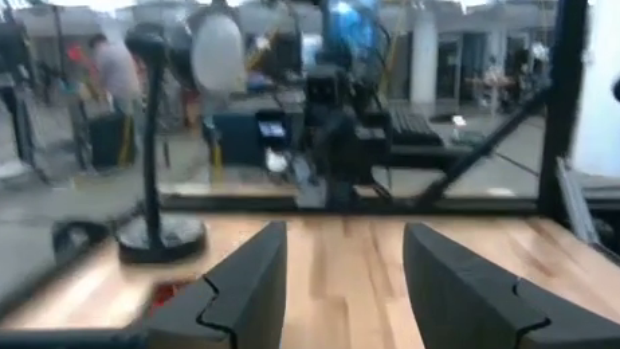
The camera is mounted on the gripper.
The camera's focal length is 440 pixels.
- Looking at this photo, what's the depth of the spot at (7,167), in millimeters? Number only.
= 3144
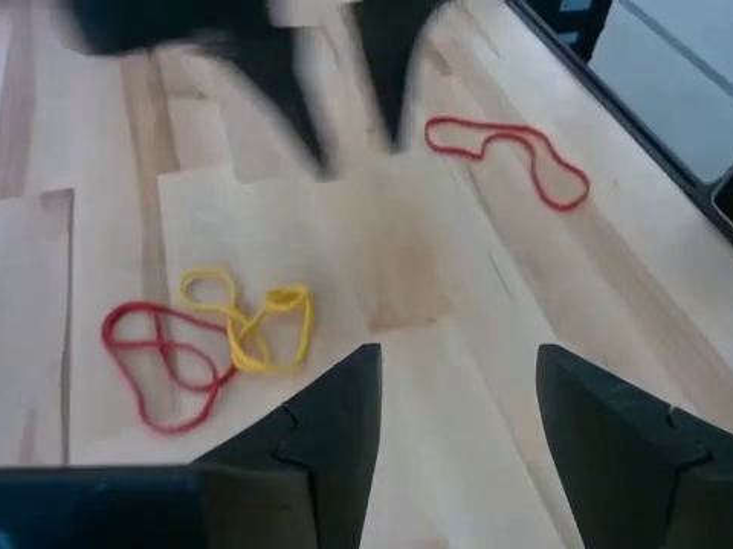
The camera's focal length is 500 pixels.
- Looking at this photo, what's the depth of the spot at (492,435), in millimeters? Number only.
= 211
